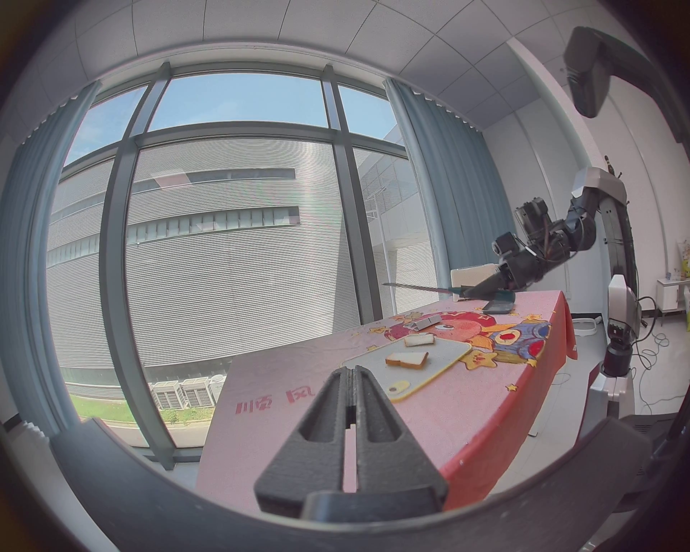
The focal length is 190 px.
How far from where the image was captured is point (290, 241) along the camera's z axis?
112.0 cm

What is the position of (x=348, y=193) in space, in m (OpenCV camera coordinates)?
(0.011, -0.529, 1.175)

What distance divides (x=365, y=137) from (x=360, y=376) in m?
1.72

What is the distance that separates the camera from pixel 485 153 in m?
2.09

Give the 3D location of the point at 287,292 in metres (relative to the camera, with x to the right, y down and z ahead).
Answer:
(-0.354, 0.111, 1.091)

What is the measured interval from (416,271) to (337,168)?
1.02m

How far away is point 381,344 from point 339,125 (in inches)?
57.70

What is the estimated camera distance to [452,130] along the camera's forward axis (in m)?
1.70

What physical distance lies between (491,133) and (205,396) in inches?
179.77

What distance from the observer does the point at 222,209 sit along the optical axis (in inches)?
37.74

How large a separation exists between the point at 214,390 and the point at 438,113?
129.00 inches

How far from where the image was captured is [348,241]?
125.8cm

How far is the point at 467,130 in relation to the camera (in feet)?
6.35

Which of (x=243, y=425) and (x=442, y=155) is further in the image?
(x=442, y=155)

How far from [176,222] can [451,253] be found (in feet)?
5.96

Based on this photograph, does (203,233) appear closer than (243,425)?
No

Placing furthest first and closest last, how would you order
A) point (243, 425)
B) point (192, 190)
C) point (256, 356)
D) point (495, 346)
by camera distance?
point (192, 190) → point (256, 356) → point (495, 346) → point (243, 425)

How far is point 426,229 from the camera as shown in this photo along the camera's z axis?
154.6 cm

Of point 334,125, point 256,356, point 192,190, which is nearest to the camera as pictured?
point 256,356

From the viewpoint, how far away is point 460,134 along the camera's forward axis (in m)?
1.79

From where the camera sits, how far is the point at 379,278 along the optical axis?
1332mm

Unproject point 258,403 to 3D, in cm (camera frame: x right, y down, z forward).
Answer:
(-15.9, 23.4, 27.7)

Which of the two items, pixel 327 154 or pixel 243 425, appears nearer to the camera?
pixel 243 425
